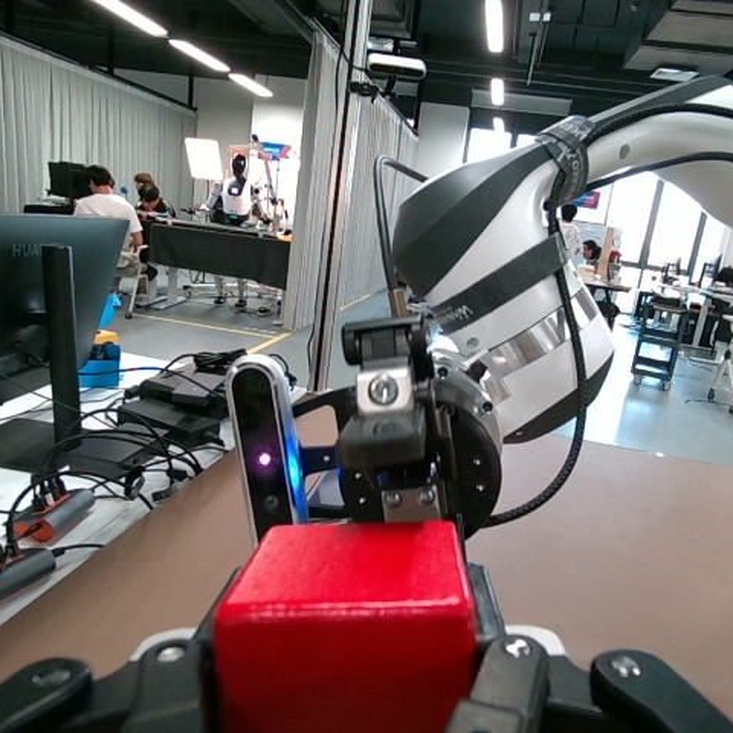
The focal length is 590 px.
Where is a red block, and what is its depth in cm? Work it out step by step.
Pixel: (344, 625)
Edges: (214, 627), (474, 627)
Size in the image = 474 − 214 = 260 px
Actual size ≈ 5.1 cm
Distance = focal length × actual size ÷ size in the image = 590 × 5.1 ÷ 260 = 11.6 cm
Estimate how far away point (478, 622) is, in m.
0.128
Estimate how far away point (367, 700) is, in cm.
11.4
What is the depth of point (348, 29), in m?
1.256
